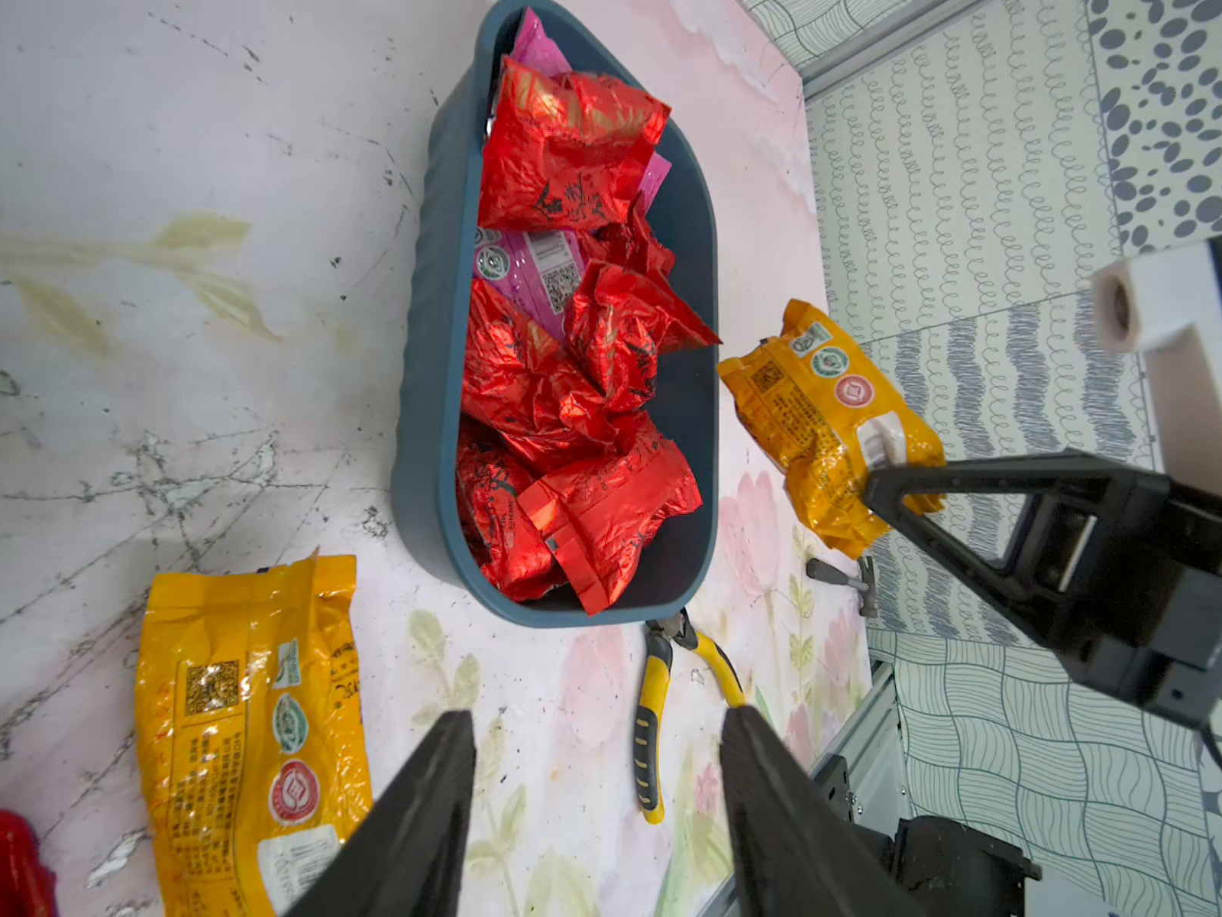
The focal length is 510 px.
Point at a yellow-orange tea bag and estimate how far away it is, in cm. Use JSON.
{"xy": [819, 429], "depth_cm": 23.7}
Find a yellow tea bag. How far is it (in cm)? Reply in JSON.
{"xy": [248, 715], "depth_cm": 14.9}
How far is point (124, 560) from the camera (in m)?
0.154
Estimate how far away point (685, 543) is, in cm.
26.8
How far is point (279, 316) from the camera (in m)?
0.191
